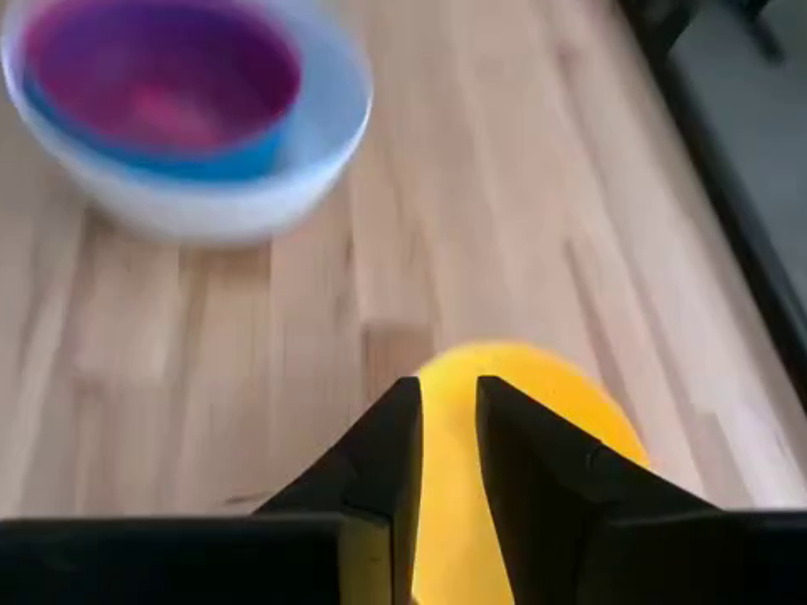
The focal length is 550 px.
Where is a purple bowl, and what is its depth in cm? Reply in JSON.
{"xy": [163, 76], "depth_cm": 29.6}
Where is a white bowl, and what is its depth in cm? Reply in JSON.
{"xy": [209, 212], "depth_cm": 23.4}
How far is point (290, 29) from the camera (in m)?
0.288
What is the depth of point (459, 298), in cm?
30.6
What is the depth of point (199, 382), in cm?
24.1
